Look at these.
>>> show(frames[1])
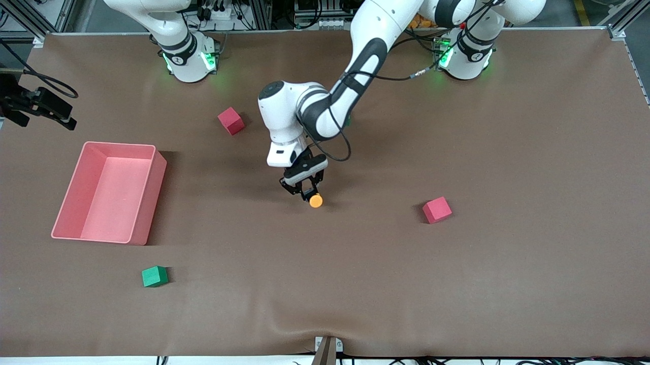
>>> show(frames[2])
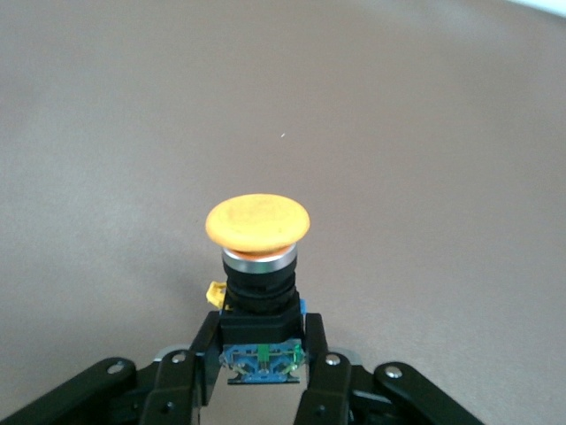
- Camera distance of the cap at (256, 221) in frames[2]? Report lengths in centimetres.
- 12.4 cm
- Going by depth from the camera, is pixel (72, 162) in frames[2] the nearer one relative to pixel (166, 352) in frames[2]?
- no
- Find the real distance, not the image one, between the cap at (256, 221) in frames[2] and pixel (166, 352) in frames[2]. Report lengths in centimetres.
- 5.9 cm
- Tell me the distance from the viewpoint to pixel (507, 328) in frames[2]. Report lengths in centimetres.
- 24.1 cm
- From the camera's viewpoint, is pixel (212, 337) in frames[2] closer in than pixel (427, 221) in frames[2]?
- yes
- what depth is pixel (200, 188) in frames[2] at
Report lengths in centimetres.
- 27.3 cm
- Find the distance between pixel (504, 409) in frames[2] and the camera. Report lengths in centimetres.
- 22.2 cm
